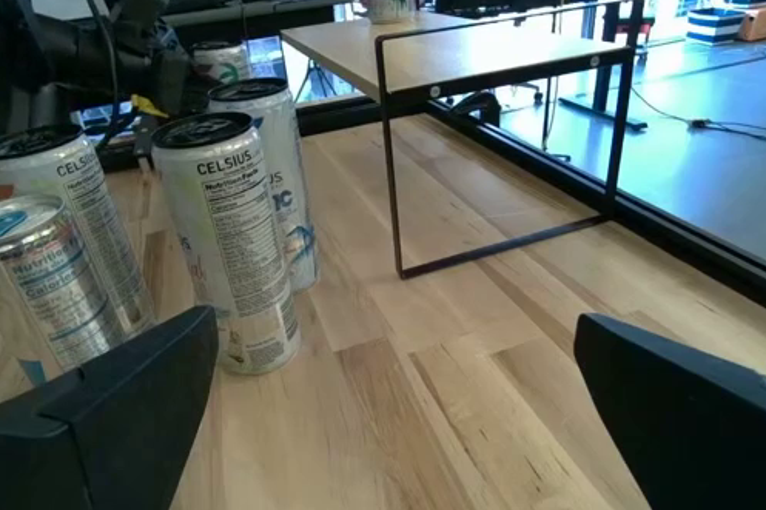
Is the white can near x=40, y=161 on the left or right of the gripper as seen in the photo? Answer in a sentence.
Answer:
That's left.
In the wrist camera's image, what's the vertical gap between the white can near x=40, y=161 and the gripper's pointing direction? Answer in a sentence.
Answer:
I'd say 0.5 cm up.
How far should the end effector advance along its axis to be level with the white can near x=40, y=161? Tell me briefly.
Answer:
16.5 cm forward.
